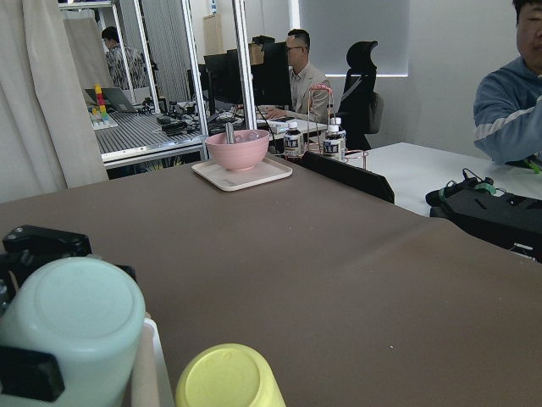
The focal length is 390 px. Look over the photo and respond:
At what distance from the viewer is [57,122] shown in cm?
159.0

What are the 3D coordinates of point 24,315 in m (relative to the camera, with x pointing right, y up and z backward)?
(-0.110, -0.050, -0.173)

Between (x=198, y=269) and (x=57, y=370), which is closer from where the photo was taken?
(x=57, y=370)

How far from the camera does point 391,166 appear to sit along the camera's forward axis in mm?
1425

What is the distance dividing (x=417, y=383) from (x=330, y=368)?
90 mm

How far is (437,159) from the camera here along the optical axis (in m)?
1.449

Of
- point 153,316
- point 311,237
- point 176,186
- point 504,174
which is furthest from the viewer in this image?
point 504,174

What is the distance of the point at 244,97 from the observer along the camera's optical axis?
1.376 meters

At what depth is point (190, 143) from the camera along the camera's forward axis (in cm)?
189.1

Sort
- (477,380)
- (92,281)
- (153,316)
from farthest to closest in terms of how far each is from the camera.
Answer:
(153,316)
(477,380)
(92,281)

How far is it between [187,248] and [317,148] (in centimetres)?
68.0

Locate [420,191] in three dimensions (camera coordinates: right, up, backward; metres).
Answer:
(0.446, 0.033, -1.176)

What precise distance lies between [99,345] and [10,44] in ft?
5.660

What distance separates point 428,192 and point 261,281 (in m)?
0.663

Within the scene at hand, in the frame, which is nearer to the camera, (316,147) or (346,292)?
(346,292)

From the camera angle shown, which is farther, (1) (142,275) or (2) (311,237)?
(2) (311,237)

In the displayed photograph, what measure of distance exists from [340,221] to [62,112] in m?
1.340

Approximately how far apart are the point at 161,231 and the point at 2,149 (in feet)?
3.704

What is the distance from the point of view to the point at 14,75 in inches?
59.12

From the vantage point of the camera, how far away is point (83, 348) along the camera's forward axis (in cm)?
17.5

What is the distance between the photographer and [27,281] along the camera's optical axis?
18.7cm

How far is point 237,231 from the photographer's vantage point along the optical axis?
79.0 centimetres

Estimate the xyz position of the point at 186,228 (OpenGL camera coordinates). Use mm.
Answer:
(-181, -56, -833)
